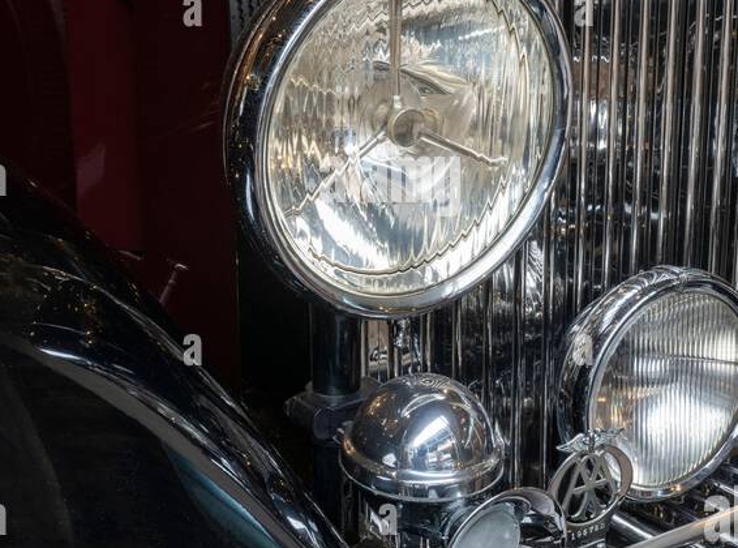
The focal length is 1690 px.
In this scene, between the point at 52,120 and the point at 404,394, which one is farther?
the point at 52,120

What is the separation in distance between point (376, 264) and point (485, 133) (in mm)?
169

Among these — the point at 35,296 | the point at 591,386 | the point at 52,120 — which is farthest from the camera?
the point at 52,120

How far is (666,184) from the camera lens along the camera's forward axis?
202 cm

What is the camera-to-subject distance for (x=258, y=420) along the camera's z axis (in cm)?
195

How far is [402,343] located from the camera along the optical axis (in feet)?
5.85

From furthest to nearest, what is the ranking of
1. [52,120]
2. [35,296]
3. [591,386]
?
[52,120] > [591,386] > [35,296]

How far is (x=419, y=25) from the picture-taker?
157cm

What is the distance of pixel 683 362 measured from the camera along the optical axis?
6.31 feet

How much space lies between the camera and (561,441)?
6.07ft

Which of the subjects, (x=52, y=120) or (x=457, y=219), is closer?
(x=457, y=219)

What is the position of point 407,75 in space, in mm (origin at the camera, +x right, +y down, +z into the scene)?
(36, -186, 1584)

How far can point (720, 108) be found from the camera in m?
2.05

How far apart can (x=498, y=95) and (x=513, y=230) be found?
0.43 ft

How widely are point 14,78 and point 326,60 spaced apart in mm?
806

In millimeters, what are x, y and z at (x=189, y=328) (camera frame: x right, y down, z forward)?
(-215, 65, 2040)

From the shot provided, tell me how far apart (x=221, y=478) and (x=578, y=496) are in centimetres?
64

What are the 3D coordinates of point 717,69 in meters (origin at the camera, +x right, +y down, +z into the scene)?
(0.42, -0.25, 2.03)

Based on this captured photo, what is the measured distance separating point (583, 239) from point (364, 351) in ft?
1.10

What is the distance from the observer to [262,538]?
141cm

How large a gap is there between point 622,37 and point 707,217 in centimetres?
29

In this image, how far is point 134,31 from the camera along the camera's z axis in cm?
198

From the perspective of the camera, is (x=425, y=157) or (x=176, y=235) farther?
(x=176, y=235)
